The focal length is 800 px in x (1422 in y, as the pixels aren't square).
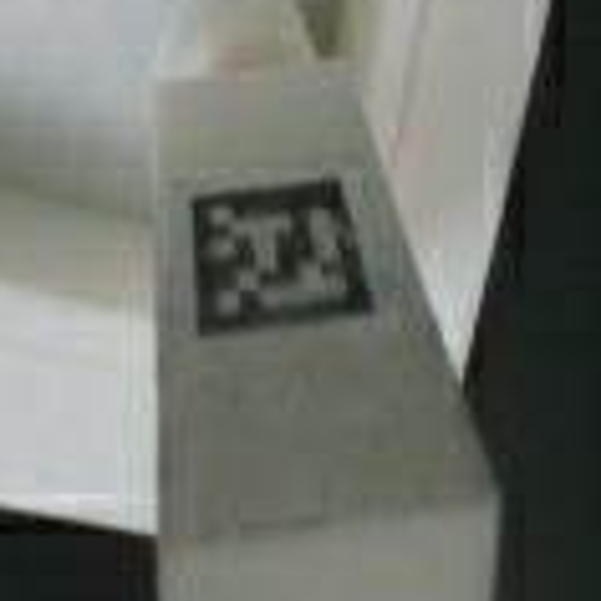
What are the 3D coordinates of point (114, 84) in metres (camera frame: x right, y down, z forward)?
(-0.037, -0.024, 0.158)

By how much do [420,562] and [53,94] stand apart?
10.8 centimetres

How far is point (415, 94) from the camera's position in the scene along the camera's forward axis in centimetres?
14.2

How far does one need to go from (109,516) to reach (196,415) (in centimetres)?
7.9

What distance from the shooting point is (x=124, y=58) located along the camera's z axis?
0.157 metres

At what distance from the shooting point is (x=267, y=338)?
0.288 feet

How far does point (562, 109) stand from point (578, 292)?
26 millimetres

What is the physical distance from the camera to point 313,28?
16.2 cm

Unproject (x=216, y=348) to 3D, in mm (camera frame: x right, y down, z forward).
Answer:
(-9, 3, 86)

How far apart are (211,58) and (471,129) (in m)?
0.046

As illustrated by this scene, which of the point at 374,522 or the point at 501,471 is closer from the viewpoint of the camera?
the point at 374,522

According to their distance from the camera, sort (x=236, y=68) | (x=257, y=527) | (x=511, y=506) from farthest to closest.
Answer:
(x=511, y=506) > (x=236, y=68) > (x=257, y=527)

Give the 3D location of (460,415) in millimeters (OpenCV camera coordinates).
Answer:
(15, 6, 80)

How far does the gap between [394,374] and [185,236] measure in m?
0.030

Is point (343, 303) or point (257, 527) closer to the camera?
point (257, 527)

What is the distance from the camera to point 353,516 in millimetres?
73

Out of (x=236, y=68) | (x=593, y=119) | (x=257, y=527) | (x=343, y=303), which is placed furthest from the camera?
(x=593, y=119)

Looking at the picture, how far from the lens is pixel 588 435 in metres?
0.203

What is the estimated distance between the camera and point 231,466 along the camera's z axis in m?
0.076

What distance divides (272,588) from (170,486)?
0.011 meters

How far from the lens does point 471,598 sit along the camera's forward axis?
76mm

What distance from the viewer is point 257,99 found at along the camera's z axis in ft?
0.395
